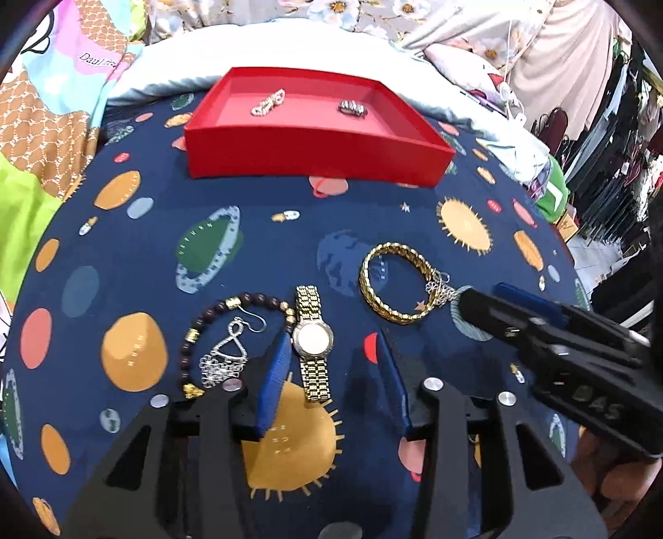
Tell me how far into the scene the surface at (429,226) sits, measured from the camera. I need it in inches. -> 8.4 inches
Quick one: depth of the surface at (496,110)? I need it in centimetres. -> 73.4 centimetres
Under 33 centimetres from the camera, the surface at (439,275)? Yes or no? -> yes
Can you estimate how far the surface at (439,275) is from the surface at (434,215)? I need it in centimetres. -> 6.8 centimetres
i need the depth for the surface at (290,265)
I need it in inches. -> 6.4 inches
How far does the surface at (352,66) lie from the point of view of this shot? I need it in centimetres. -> 42.0 centimetres
